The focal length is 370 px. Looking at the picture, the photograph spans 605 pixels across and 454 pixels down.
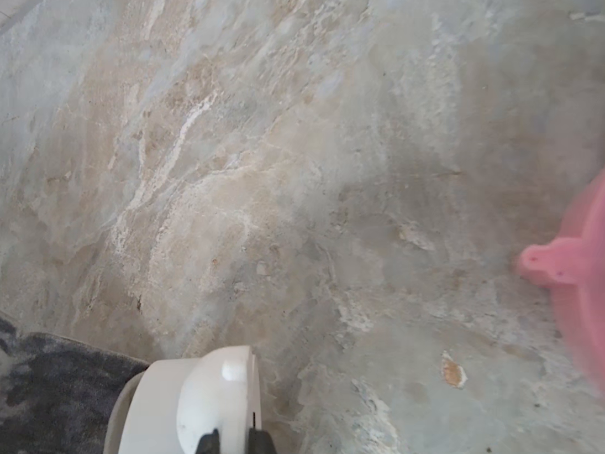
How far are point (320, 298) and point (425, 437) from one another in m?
0.07

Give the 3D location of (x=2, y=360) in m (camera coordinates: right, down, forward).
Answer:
(-0.154, 0.064, 0.166)

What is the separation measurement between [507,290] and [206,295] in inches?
5.56

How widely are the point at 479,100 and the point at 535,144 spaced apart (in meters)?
0.03

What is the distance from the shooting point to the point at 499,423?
14.7cm

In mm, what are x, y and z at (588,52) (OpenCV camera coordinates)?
(97, -57, 150)

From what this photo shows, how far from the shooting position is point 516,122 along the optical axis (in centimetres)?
15.6

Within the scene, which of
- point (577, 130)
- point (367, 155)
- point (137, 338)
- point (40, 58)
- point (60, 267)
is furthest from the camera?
point (40, 58)

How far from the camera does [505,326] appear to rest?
0.15m

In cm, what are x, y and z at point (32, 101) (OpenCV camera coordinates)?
(-25.1, -10.9, 30.9)

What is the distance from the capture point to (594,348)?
10.9 centimetres

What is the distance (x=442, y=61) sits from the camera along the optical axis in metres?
0.17

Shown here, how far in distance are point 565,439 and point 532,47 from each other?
130 millimetres

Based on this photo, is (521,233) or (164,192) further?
(164,192)

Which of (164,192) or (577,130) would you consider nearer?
(577,130)

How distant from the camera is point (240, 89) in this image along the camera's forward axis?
8.34 inches

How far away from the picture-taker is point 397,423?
0.16 meters

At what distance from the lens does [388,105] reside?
0.579 feet

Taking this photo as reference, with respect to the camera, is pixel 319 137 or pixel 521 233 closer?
pixel 521 233

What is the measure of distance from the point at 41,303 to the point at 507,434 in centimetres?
31.4

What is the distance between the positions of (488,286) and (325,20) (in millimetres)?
138

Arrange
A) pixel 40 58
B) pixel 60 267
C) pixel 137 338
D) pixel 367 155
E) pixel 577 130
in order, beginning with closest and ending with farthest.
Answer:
pixel 577 130
pixel 367 155
pixel 137 338
pixel 60 267
pixel 40 58

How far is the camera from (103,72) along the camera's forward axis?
0.880 feet
